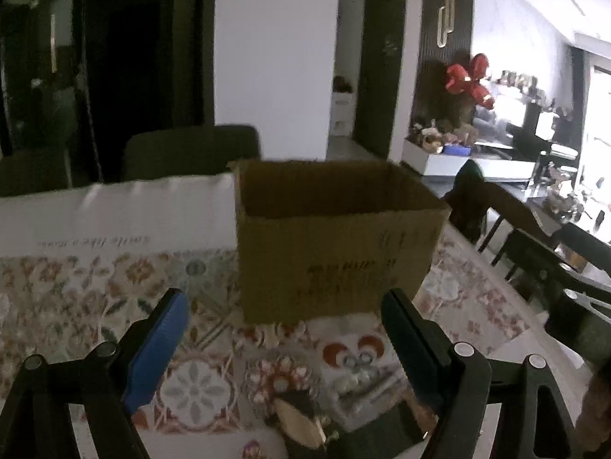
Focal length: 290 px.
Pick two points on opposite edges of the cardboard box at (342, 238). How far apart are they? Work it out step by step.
True size: about 20.3 cm
Edge pixels: (342, 161), (342, 314)
Apparent size = 314 - 161 = 153 px
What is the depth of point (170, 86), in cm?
133.3
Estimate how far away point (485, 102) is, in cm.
196.1
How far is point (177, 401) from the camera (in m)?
0.230
